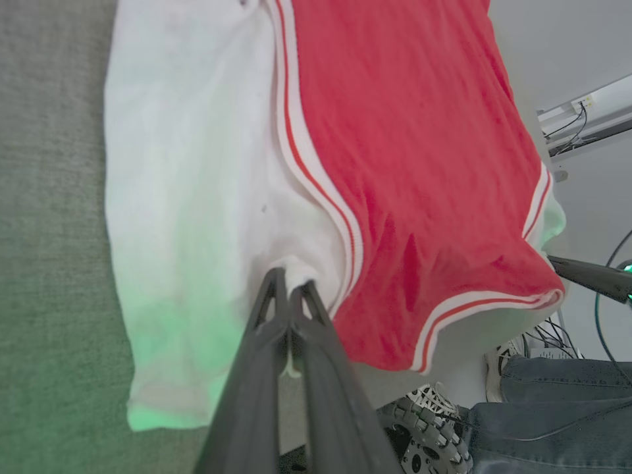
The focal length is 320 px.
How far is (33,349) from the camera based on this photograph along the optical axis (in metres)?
0.088

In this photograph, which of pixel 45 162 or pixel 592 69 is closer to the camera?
pixel 45 162

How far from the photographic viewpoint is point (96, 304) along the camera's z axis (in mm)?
98

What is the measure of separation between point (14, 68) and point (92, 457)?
0.120 meters

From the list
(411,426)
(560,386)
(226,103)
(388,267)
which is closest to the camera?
(226,103)

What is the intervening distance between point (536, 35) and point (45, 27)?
1114 millimetres

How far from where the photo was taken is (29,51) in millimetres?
88

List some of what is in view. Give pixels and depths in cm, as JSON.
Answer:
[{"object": "small toothed wheel", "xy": [430, 428], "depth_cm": 50.5}]

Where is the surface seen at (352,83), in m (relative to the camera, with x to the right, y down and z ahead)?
(0.020, -0.084, 0.177)

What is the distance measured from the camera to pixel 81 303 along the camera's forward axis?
0.315ft

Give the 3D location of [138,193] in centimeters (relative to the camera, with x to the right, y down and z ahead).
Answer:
(-5.9, -1.4, 10.3)

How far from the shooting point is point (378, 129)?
7.35 inches

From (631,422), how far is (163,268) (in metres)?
0.701

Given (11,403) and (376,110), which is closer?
(11,403)

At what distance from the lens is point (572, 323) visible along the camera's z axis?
3.982 ft

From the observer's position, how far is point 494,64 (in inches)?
12.44

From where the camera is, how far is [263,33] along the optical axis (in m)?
0.138

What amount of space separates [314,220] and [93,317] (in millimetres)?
90
